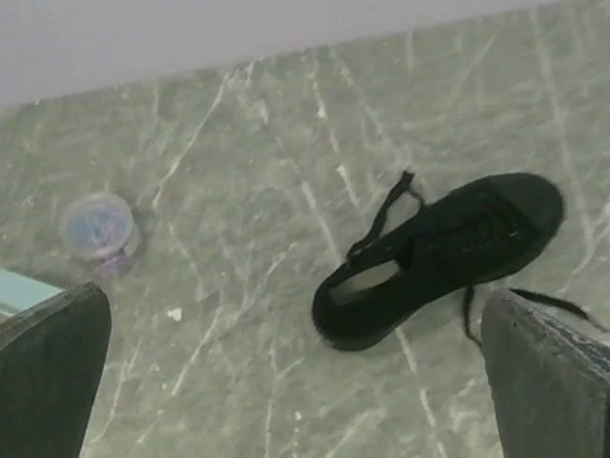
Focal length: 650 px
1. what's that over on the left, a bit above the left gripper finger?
a small round clear container
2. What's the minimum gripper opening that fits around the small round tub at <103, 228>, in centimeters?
6.8 cm
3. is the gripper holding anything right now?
nothing, it's open and empty
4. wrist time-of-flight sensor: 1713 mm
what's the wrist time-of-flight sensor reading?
the wrist time-of-flight sensor reads 1713 mm.
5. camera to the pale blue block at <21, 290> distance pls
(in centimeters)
51.8 cm
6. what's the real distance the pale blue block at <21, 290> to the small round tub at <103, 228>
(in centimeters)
7.9 cm
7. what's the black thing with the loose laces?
it's a black lace-up shoe.
